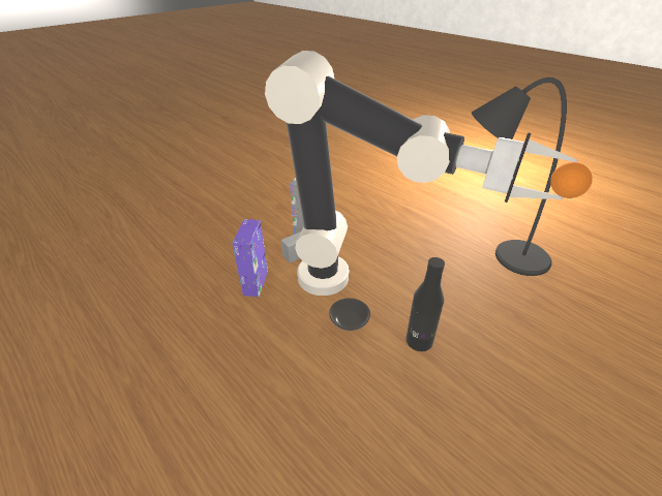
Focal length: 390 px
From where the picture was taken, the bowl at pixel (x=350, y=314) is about 36.4 inches away.
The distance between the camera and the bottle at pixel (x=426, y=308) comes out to 30.1 inches.
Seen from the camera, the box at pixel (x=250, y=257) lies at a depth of 35.3 inches.
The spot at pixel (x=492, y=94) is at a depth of 85.4 inches.
